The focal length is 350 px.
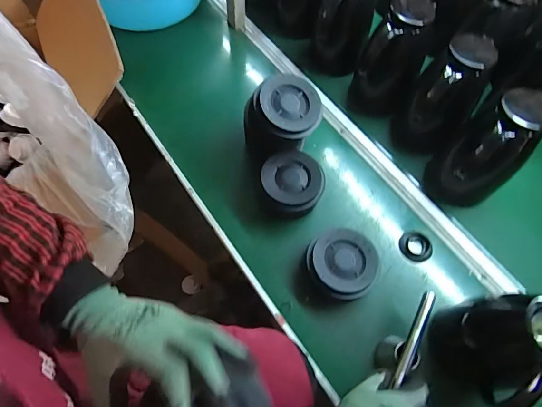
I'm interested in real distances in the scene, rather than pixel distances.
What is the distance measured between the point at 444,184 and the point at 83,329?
0.62 meters

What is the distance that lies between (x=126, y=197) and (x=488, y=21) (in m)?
0.75

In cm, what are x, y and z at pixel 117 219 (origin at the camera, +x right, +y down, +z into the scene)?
(-27.6, 2.9, 63.7)

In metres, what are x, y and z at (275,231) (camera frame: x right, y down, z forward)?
(0.008, 0.054, 0.680)

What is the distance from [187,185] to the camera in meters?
0.73

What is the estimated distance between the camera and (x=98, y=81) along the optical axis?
0.94 m

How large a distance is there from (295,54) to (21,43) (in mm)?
610

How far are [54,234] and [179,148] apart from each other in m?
0.46

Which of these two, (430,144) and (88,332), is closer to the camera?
(88,332)

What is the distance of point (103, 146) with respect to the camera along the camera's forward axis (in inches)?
25.30

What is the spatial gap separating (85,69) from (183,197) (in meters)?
0.76

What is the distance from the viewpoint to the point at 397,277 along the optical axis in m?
0.64

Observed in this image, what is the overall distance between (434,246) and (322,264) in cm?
21.9

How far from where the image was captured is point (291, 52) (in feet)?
3.09

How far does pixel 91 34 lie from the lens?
2.862ft

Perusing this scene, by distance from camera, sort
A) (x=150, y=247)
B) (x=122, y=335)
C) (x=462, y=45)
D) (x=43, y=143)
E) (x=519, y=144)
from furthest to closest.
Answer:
(x=150, y=247)
(x=43, y=143)
(x=462, y=45)
(x=519, y=144)
(x=122, y=335)

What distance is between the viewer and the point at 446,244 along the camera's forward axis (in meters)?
0.65

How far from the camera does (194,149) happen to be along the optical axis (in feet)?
2.63

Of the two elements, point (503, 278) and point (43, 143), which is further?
point (43, 143)

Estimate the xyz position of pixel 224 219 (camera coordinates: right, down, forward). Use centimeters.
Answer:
(-9.3, 3.3, 70.3)

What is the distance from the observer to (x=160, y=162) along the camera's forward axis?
1.61 meters

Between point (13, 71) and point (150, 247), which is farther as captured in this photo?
point (150, 247)

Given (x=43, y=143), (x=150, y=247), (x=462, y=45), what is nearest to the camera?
(x=462, y=45)
